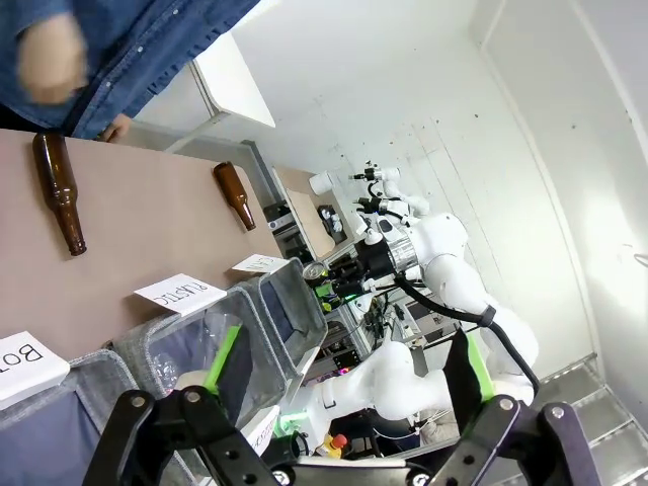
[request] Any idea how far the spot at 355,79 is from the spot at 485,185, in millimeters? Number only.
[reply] 1529
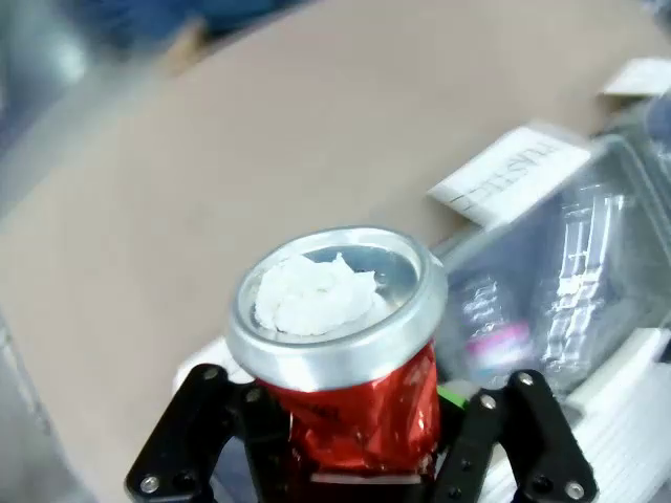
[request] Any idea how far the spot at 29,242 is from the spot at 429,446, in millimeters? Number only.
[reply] 512
